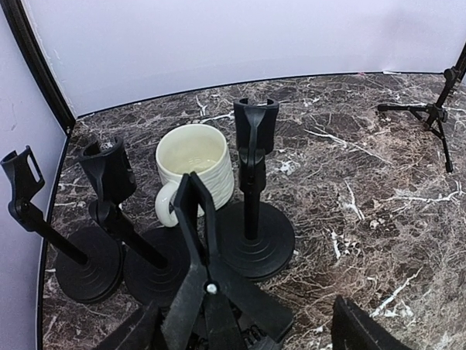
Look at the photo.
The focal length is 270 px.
As the wrist camera sees it, which direction, left or right, brings the gripper toward contact with the cream mug at column 193, row 147? -> Left.
Is 'go right' good advice for getting the gripper to the cream mug at column 193, row 147, judging by the camera view? -> No.
